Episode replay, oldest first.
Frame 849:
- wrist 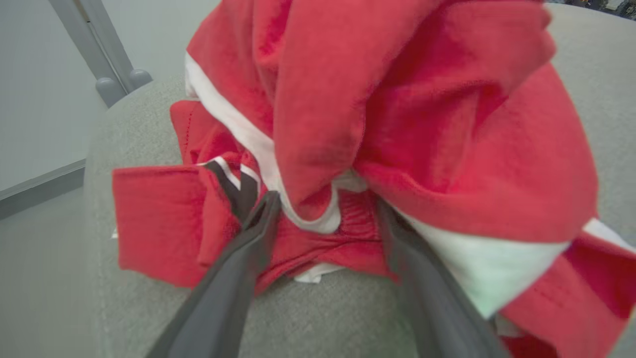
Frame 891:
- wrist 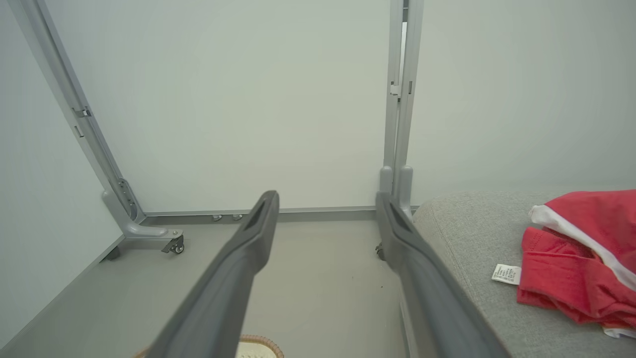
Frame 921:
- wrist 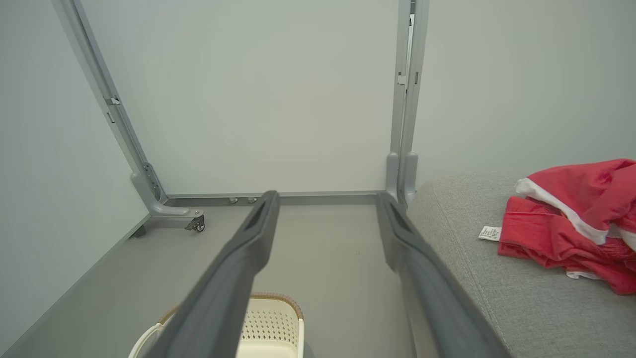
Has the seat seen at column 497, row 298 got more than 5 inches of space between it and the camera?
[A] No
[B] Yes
[B] Yes
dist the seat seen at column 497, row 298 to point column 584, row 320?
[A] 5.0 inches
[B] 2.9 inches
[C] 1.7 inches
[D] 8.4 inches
[B] 2.9 inches
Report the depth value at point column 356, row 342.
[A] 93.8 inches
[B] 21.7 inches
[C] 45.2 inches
[B] 21.7 inches
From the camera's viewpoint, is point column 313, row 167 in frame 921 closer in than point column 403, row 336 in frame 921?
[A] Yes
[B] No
[B] No
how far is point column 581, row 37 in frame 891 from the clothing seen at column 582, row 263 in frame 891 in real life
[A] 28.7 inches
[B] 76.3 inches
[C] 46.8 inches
[A] 28.7 inches
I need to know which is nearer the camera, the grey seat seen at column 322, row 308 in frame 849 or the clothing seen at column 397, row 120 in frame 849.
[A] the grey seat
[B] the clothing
[B] the clothing
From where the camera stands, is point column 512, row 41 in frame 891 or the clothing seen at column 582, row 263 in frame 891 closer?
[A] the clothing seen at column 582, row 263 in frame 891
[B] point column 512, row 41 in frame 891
[A] the clothing seen at column 582, row 263 in frame 891
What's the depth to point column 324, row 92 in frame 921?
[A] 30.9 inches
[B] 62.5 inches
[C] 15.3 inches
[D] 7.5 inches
[A] 30.9 inches
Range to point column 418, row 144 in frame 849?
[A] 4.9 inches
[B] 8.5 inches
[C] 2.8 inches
[C] 2.8 inches
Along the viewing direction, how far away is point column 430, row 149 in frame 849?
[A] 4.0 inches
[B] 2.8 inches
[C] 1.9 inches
[B] 2.8 inches
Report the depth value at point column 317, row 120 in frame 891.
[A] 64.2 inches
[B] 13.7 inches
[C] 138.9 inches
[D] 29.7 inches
[D] 29.7 inches
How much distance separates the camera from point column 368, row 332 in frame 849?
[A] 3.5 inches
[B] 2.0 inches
[A] 3.5 inches
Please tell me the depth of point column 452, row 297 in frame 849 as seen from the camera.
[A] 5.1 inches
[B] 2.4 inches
[B] 2.4 inches
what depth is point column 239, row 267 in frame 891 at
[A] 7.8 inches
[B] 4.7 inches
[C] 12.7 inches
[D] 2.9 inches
[D] 2.9 inches
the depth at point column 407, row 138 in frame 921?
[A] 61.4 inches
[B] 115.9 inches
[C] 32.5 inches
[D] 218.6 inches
[C] 32.5 inches
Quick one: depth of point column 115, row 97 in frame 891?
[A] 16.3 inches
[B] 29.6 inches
[B] 29.6 inches
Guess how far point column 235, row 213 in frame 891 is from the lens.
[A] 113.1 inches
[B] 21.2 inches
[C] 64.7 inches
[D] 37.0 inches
[D] 37.0 inches
